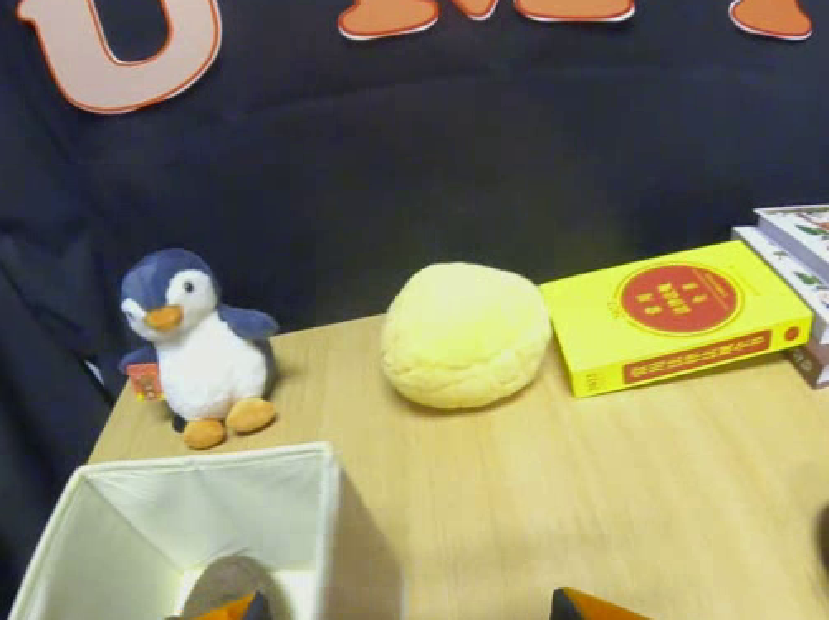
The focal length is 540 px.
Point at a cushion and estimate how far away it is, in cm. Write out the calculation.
Position in the image: (464, 333)
Opposite edges: (381, 337), (551, 337)
Apparent size = 551 - 381 = 170 px
Actual size ≈ 16.1 cm
Depth = focal length · actual size / apparent size = 540 · 16.1 / 170 = 51.1 cm
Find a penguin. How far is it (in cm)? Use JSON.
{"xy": [196, 348], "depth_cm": 52.8}
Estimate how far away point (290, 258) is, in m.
0.752
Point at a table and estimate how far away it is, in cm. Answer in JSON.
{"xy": [594, 495], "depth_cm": 42.9}
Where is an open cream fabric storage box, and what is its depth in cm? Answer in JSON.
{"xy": [345, 596], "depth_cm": 25.7}
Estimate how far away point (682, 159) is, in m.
0.611
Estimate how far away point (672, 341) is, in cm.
48.7
